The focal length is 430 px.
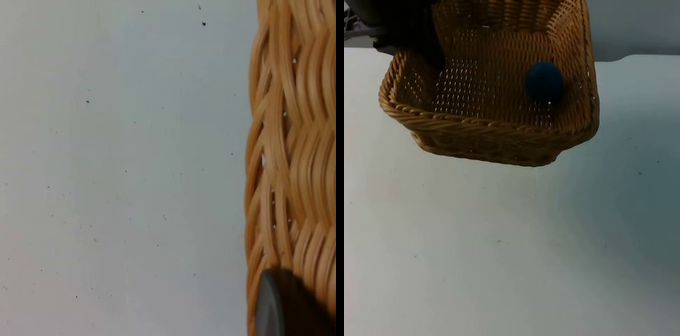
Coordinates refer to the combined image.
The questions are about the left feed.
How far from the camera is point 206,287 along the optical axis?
0.282m

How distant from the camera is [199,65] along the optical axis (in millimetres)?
273

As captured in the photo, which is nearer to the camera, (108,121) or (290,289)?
(290,289)

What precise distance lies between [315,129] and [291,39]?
0.084ft

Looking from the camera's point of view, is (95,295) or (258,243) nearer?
(258,243)

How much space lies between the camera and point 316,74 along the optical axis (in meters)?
0.101

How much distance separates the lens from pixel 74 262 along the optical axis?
0.812ft

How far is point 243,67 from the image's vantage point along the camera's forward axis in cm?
28.4

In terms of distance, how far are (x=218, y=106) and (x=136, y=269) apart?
0.378ft

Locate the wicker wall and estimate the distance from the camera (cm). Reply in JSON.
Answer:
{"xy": [307, 154], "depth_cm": 10.3}

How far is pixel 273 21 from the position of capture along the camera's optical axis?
11.6 cm

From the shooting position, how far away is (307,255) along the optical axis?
0.104 metres

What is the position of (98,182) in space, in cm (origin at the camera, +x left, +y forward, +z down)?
(4.1, 25.2, 0.8)

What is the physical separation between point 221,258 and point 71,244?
3.95 inches

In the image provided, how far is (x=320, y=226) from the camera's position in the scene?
4.02 inches

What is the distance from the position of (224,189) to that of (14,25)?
0.159m

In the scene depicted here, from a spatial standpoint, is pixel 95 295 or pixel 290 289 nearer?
pixel 290 289

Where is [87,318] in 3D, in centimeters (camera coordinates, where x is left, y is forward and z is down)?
(4.7, 25.2, 8.9)
